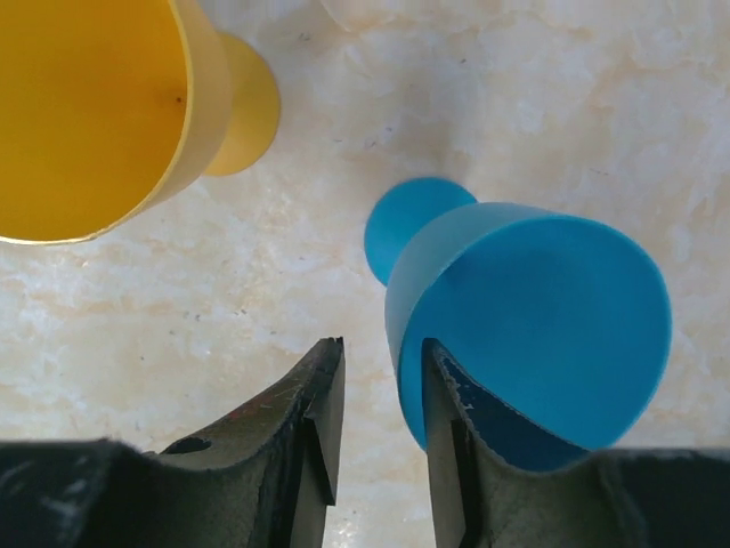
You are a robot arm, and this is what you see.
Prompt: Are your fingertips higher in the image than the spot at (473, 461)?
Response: yes

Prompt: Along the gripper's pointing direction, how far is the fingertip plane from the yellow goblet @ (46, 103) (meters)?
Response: 0.066m

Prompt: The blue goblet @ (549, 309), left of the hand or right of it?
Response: right

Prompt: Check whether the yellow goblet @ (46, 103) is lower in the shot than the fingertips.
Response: no

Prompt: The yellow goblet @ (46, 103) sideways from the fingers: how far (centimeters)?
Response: 10.9cm to the left

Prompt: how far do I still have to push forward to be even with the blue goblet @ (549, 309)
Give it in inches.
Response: 1.4in

